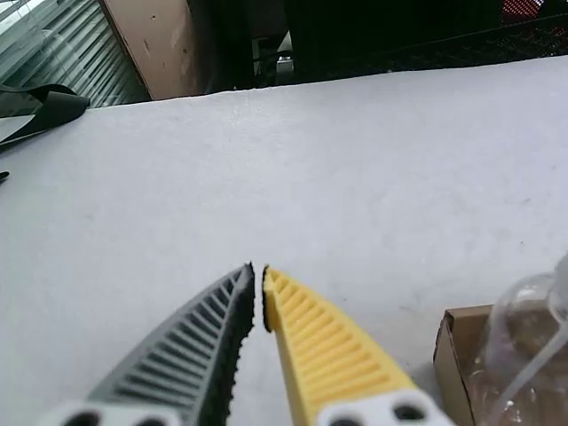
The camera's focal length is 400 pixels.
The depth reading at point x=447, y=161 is 31cm.
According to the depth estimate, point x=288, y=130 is 38cm from the camera.
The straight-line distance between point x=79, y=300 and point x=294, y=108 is 26cm.
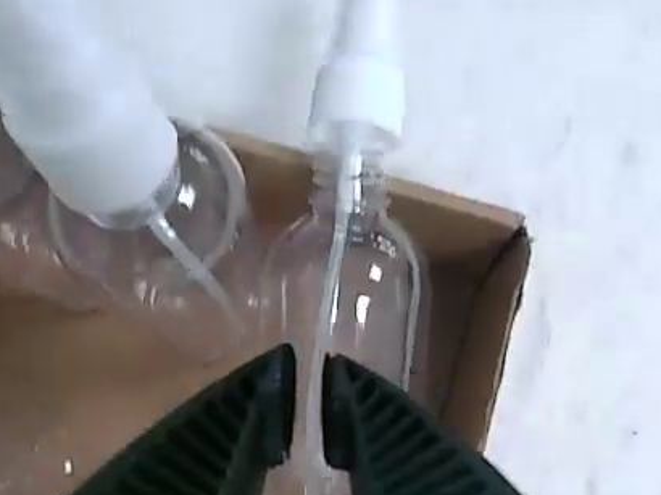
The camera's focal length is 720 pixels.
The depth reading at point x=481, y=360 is 21cm.
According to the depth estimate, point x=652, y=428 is 23cm from the camera.
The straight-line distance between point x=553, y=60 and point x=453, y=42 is 4cm.
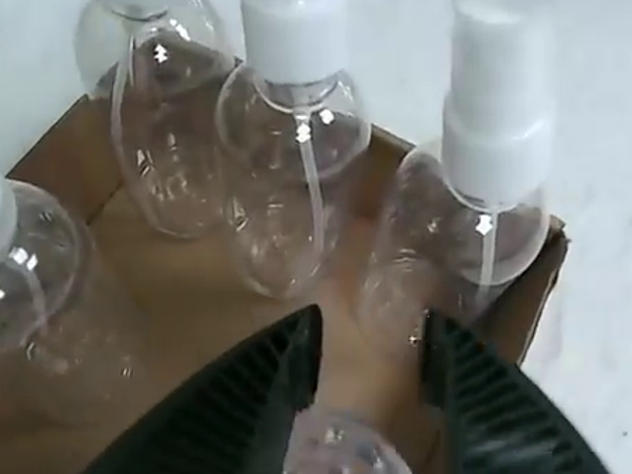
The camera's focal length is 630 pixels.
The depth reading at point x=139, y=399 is 24cm.
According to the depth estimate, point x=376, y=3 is 34cm from the camera.
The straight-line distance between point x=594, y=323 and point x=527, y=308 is 5cm.
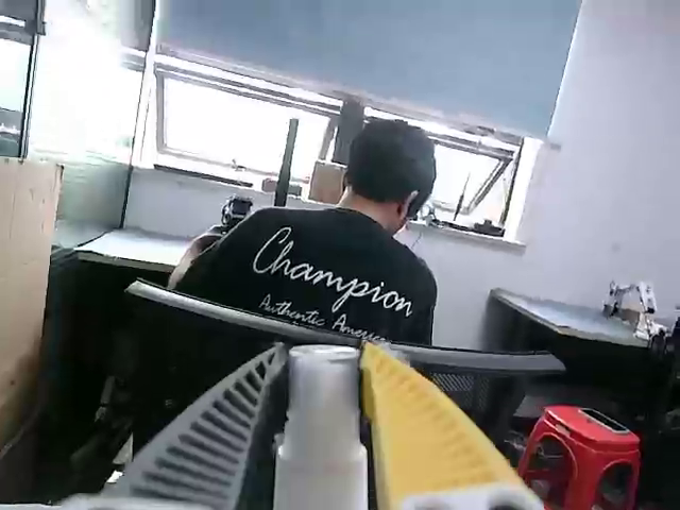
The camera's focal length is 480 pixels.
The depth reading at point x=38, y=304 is 95cm.
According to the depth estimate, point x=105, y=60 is 122cm from the camera.
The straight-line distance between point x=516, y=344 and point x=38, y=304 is 149cm.
